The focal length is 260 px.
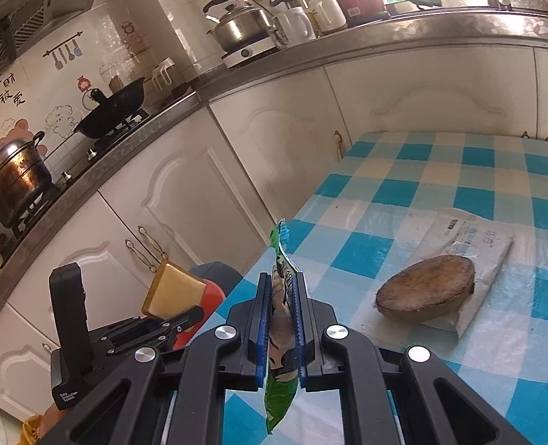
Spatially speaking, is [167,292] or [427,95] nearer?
[167,292]

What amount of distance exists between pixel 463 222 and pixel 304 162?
1.643ft

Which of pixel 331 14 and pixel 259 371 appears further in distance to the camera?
pixel 331 14

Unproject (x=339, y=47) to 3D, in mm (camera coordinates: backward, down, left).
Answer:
(-376, -306, -111)

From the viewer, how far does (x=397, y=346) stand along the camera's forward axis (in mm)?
186

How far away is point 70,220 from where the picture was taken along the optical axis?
1.654ft

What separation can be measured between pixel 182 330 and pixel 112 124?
78.3cm

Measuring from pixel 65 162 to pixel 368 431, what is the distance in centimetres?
122.9

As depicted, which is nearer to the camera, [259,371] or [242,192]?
[259,371]

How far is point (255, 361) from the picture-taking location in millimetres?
74

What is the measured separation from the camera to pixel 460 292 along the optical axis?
15.5 centimetres

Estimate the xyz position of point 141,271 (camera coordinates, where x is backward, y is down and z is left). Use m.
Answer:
(-0.665, 0.139, 0.375)

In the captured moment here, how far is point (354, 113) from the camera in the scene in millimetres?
487

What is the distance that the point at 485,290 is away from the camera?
0.537 feet

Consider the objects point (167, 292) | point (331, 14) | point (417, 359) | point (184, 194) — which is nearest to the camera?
point (417, 359)

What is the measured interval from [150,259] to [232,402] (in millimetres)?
574

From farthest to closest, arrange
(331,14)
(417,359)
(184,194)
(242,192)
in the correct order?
(242,192) → (184,194) → (331,14) → (417,359)

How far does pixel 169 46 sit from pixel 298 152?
813 mm

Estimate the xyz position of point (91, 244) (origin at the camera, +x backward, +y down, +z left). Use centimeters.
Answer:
(-55.3, 6.0, 46.8)

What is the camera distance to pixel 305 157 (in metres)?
0.663

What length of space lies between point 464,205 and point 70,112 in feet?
4.264

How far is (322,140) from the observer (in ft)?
1.939

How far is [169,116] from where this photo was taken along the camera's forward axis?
63.4cm
